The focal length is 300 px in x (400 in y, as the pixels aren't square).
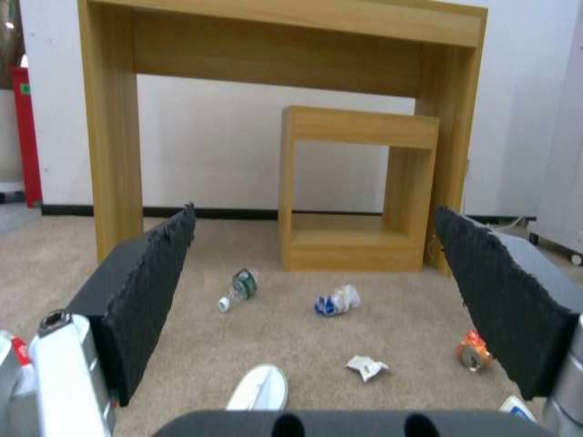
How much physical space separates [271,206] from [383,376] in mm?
1108

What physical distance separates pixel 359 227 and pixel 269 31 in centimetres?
76.6

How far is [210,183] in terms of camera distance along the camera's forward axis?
1.627 metres

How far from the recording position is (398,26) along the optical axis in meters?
1.023

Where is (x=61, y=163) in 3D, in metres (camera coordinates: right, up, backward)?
(-1.199, 0.213, -1.492)

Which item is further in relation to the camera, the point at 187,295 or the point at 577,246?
the point at 577,246

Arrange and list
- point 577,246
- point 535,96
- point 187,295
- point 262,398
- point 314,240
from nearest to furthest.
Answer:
point 262,398 → point 187,295 → point 314,240 → point 577,246 → point 535,96

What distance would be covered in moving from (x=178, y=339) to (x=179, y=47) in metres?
0.921

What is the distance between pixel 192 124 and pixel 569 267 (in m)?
1.962

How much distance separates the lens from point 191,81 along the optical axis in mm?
1540

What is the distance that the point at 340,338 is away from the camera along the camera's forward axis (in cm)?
81.2

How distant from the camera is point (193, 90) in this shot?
154.6cm

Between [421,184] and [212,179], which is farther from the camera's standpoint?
[212,179]

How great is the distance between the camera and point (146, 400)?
59.4cm

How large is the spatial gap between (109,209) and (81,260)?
241 millimetres

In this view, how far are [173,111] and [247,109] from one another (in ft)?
1.277

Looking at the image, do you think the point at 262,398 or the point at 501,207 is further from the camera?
the point at 501,207

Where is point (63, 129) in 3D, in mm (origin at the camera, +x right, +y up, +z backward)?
(-1169, 340, -1470)

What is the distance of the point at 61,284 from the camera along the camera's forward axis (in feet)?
3.118

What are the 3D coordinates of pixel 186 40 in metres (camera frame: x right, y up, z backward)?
(-0.443, 0.559, -1.211)

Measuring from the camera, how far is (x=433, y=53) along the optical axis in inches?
50.53

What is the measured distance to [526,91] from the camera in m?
1.812

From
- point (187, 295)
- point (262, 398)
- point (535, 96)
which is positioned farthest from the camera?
point (535, 96)
